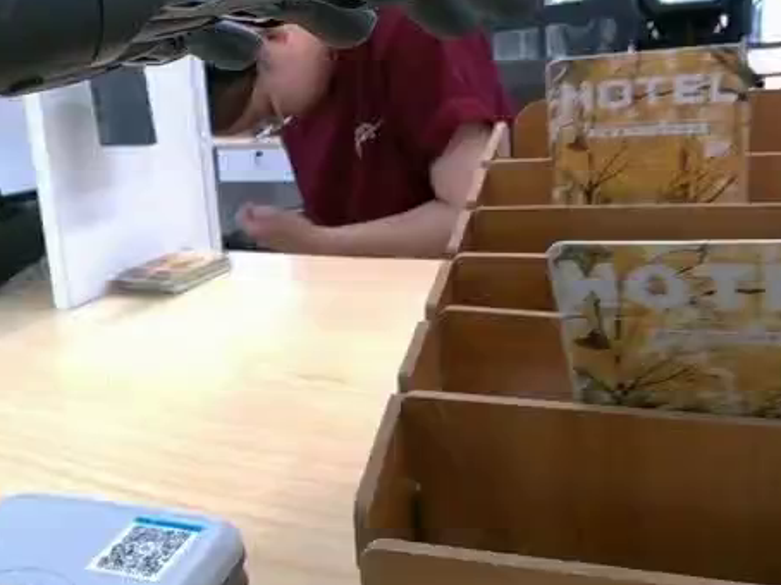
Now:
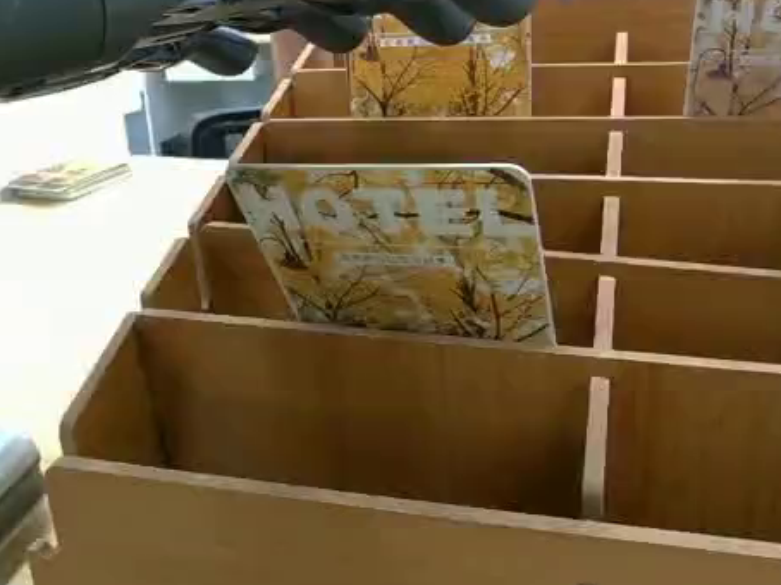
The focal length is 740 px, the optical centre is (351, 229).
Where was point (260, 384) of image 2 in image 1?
[540, 468]
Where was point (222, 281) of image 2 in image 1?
[455, 365]
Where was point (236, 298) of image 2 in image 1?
[473, 382]
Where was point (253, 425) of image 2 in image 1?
[526, 513]
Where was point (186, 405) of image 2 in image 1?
[451, 490]
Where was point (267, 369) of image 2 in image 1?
[549, 452]
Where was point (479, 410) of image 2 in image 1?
out of view
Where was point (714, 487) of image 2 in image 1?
out of view
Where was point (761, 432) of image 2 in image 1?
out of view
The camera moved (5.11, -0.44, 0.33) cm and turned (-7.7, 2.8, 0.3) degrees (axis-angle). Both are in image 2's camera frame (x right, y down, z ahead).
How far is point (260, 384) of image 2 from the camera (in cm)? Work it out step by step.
In image 1: (540, 468)
Lens distortion: small
Corrected for the turn = (540, 468) rotated by (7.7, -2.8, -0.3) degrees = (497, 359)
Disparity in x = 497 - 260 = 237 px
Pixels from centre = 497 - 351 = 146 px
Depth = (focal length × move right - pixels from centre × move ahead) / disparity = (740 × 5.11 - 146 × 0.33) / 237 = (3781.4 - 48.18) / 237 = 3733.22 / 237 = 15.8 cm
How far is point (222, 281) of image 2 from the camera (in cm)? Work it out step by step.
In image 1: (455, 365)
Lens distortion: small
Corrected for the turn = (455, 365) rotated by (7.7, -2.8, -0.3) degrees = (417, 263)
Disparity in x = 417 - 222 = 195 px
Pixels from centre = 417 - 351 = 66 px
Depth = (focal length × move right - pixels from centre × move ahead) / disparity = (740 × 5.11 - 66 × 0.33) / 195 = (3781.4 - 21.78) / 195 = 3759.62 / 195 = 19.3 cm
